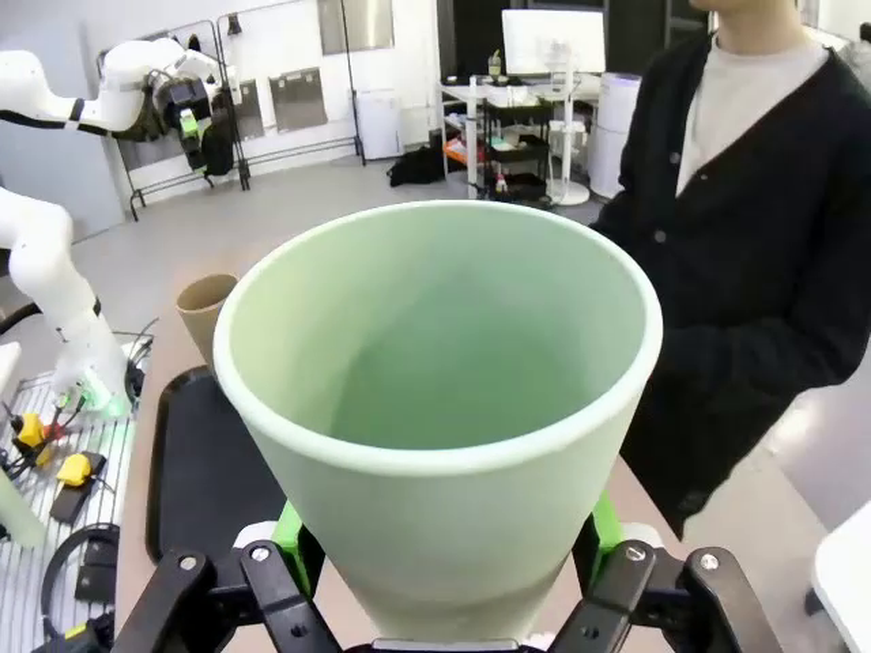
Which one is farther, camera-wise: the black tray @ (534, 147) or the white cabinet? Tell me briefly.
The white cabinet is further away.
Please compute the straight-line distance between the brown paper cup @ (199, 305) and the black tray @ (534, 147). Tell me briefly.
~2616 mm
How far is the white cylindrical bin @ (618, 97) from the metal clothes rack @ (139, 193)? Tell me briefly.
Close to 3761 mm.
